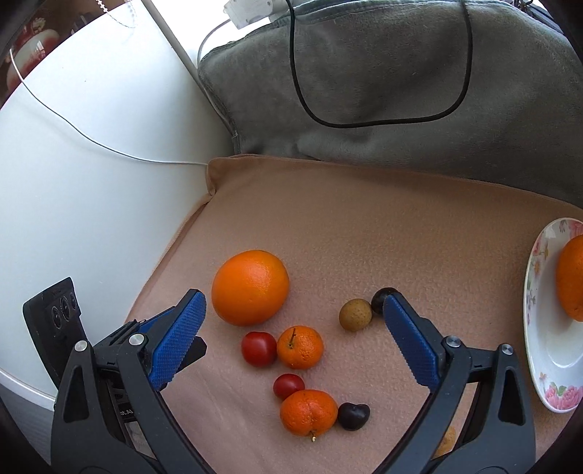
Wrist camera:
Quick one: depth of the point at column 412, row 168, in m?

Roughly 0.207 m.

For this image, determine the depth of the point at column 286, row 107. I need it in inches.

Roughly 9.9 in.

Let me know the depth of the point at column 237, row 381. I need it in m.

Roughly 0.171 m.

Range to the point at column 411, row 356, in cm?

Roughly 7.1 cm.

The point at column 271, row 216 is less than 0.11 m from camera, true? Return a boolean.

False

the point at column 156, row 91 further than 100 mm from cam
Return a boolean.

True

